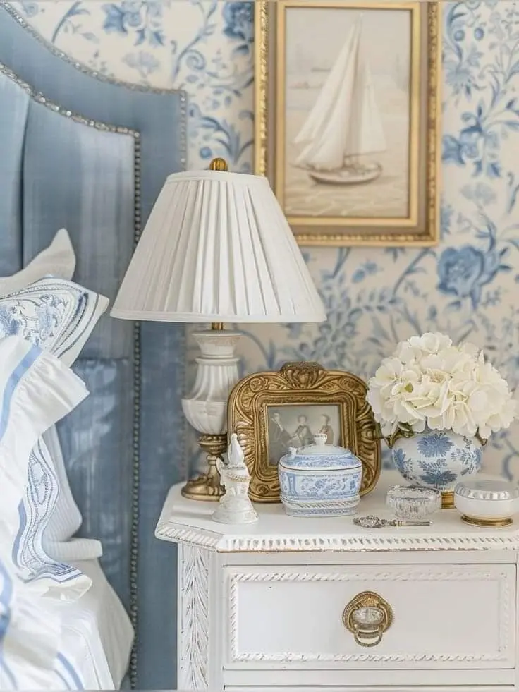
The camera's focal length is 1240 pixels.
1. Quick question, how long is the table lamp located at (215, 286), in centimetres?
Approximately 50.5 cm.
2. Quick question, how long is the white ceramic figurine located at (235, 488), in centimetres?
Approximately 13.3 cm.
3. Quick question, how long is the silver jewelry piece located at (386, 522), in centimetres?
Approximately 11.3 cm.
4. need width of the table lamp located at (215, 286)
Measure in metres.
Approximately 0.291 m.
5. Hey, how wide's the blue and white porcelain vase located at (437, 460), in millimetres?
Approximately 132 mm.
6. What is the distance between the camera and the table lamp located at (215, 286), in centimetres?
Approximately 181.3 cm.
